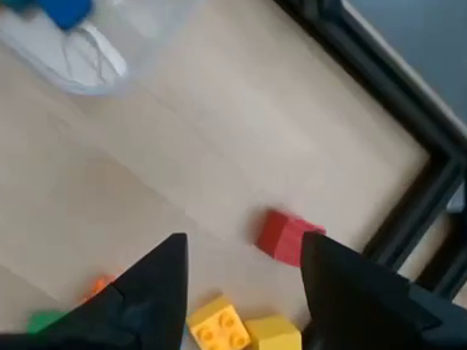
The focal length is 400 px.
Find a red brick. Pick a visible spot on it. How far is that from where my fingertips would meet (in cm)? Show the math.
Where the fingertips would meet: pixel (245, 259), depth ≈ 10.9 cm
Red brick: pixel (286, 235), depth ≈ 25.7 cm
Forward = object depth - fingertip depth = 25.7 - 10.9 = 14.8 cm
Right of the fingertips ≈ 4.0 cm
Down from the fingertips ≈ 1.0 cm
Straight-line distance = √(forward² + right² + down²) = √(14.8² + 4.0² + 1.0²) = 15.4 cm
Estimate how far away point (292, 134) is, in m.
0.28
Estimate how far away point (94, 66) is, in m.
0.25
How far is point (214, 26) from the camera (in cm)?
25.8
